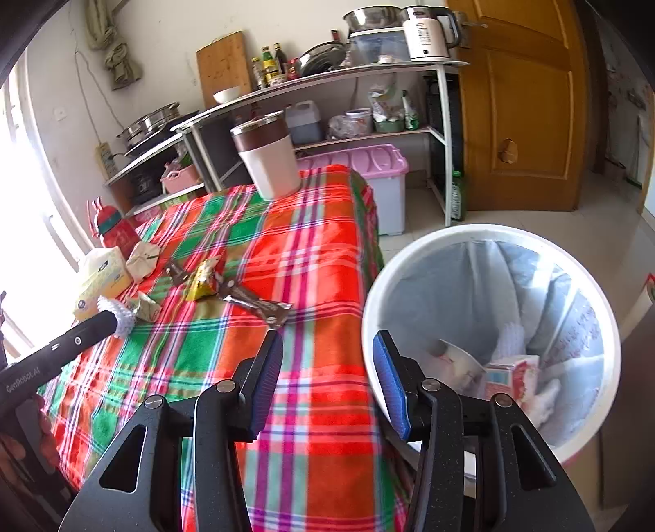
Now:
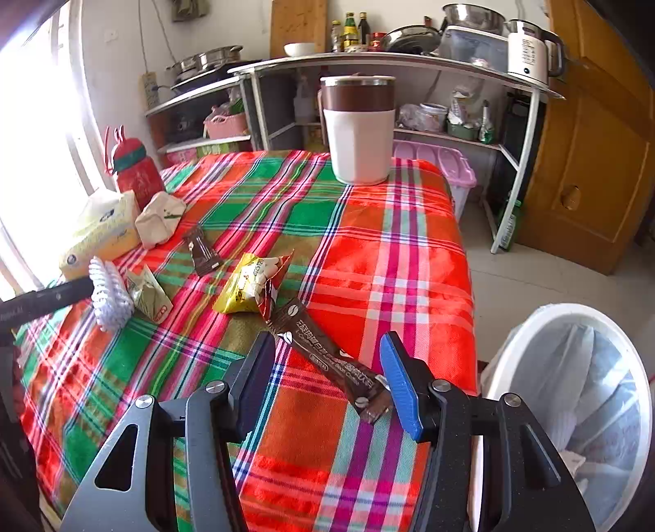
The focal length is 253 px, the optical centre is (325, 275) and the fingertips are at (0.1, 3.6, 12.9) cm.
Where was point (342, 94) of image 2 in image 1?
[247, 138]
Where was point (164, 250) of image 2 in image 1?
[150, 280]
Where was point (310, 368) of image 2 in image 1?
[244, 313]
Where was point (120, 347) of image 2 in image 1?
[129, 346]
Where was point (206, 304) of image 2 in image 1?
[183, 300]
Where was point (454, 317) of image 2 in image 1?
[335, 260]
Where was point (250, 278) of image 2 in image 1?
[202, 271]
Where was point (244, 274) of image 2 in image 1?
[200, 271]
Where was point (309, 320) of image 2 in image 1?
[242, 287]
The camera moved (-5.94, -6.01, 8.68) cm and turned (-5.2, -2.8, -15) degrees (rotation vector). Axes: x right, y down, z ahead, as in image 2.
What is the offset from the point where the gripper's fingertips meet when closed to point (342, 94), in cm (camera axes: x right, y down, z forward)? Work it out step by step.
Match in image 1: (247, 138)
Lens distortion: too large to triangulate
Depth by eye ~ 21.9 cm
Right of the camera ~ 1.8 cm
Down from the camera ~ -19.3 cm
From the fingertips = (right, down, depth) - fingertips = (1.8, -19.3, 21.9) - (0.1, 3.6, 12.9) = (1.7, -22.9, 9.0) cm
Would the fingertips close on that exact spot? no
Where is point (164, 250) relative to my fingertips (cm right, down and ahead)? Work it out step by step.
Match in image 1: (150, 280)
Lens distortion: too large to triangulate
Depth by eye ~ 23.9 cm
Right of the camera ~ -17.9 cm
Down from the camera ~ -2.8 cm
From the fingertips = (right, down, depth) - fingertips = (-17.9, -2.8, 23.9) - (0.1, 3.6, 12.9) = (-18.0, -6.4, 11.0) cm
Would the fingertips close on that exact spot? no
